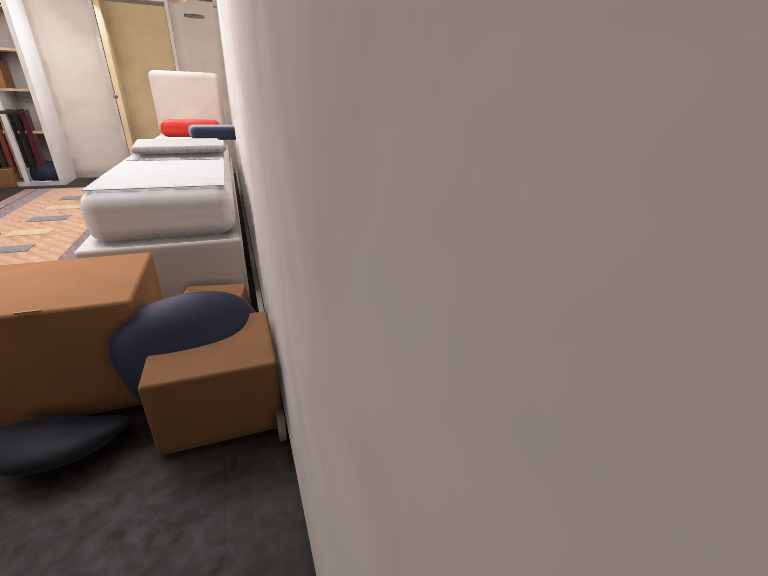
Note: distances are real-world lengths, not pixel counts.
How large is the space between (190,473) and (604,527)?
1467 millimetres

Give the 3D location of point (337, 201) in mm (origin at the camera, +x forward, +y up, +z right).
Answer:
(285, 64, -34)

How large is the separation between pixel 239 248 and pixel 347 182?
199.3 centimetres

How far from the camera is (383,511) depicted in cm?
27.5

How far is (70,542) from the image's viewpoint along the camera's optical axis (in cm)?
106.2

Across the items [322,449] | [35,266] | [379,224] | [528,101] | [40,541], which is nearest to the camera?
[528,101]

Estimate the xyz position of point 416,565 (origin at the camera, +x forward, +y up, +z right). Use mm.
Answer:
(220, -158, 18)

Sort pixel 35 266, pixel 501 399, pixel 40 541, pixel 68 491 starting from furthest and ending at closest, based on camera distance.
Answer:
pixel 35 266 → pixel 68 491 → pixel 40 541 → pixel 501 399

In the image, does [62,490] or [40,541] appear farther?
[62,490]

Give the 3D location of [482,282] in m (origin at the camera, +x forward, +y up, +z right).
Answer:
(0.122, 0.002, 0.031)

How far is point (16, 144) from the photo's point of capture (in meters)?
4.570

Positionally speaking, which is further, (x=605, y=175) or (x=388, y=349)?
(x=388, y=349)

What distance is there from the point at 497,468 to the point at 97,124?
22.031 feet

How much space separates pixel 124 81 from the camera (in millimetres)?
5083

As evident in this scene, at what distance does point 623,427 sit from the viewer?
0.264 feet

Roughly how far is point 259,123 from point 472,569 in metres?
0.919

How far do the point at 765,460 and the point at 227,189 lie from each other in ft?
7.500

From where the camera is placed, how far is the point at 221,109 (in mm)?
4414

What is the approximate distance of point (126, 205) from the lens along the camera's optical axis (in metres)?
1.870

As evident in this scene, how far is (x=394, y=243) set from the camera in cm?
18.9

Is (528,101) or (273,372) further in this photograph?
(273,372)

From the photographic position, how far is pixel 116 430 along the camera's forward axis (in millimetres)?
1313

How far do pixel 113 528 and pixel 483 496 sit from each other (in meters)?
1.392
